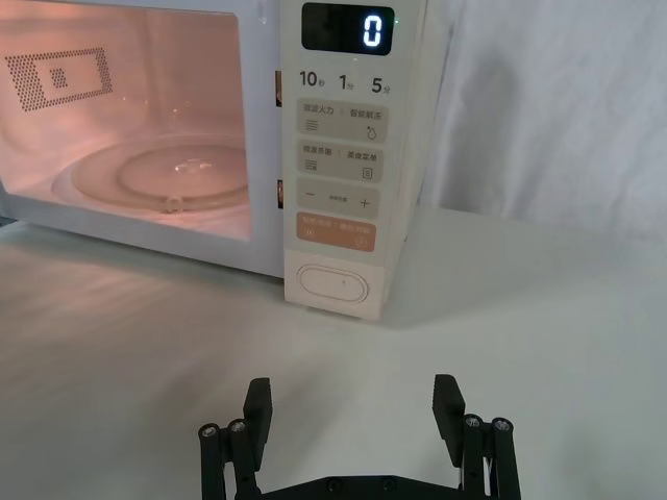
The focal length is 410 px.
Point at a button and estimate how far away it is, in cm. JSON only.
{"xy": [336, 284], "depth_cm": 32.0}
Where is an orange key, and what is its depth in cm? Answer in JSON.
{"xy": [336, 234], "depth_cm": 29.7}
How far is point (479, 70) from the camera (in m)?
0.52
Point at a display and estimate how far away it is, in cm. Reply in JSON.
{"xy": [349, 29], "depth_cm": 22.6}
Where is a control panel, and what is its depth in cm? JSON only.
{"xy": [339, 156], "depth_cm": 26.6}
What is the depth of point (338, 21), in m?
0.23
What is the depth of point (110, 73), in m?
0.53
